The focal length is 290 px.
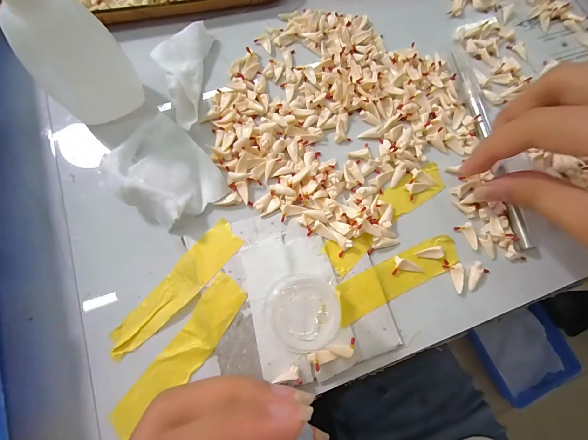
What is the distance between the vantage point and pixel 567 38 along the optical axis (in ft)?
0.721

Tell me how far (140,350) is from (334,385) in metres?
0.099

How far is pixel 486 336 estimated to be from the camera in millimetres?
836

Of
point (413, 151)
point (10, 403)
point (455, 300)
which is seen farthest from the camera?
point (413, 151)

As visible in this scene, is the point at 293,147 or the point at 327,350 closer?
the point at 327,350

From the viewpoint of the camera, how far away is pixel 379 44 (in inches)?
8.21

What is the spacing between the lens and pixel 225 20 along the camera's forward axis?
8.14 inches

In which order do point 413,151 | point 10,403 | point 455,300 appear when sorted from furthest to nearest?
1. point 413,151
2. point 455,300
3. point 10,403

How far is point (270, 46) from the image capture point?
8.06 inches

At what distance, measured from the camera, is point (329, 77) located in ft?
0.638

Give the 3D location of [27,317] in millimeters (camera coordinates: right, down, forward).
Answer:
(-124, 46, 135)

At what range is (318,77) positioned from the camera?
19.3 cm

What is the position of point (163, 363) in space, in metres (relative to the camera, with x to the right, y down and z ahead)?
(-0.064, 0.071, 0.143)

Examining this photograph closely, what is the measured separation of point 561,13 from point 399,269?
246 millimetres

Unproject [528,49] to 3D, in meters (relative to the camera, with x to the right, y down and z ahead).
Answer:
(0.175, -0.128, 0.216)

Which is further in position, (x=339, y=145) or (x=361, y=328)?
(x=339, y=145)

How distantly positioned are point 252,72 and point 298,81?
3.2cm

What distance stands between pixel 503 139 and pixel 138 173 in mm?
186

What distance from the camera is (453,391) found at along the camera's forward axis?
1.019 ft

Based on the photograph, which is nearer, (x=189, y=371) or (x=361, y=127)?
(x=189, y=371)

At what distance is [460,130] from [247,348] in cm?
18.6

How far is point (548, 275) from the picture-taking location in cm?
16.7
